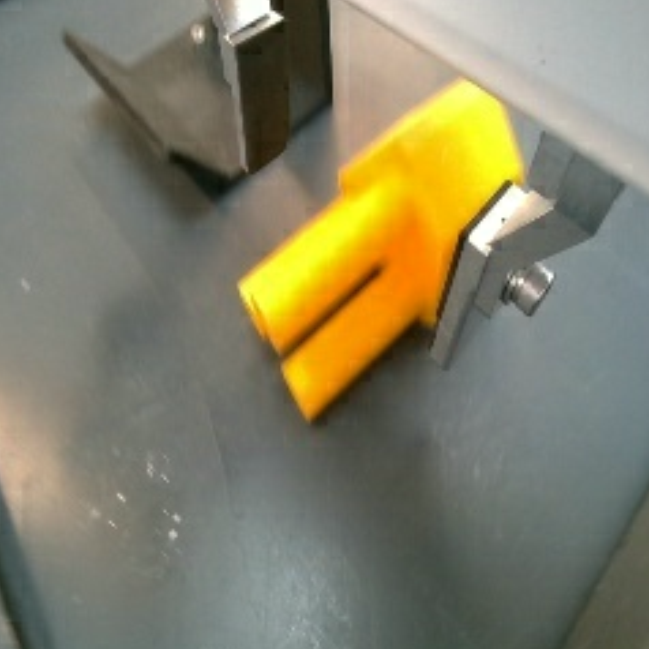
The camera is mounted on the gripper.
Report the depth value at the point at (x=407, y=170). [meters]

Around 0.142 m.

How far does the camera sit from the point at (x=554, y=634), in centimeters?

The depth is 13.5 cm.

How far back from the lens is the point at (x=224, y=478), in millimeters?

Depth: 163 mm.

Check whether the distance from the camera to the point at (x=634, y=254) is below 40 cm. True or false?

true

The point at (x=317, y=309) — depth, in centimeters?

Around 14.3 cm.

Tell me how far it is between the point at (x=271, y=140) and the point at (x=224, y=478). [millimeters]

95 mm

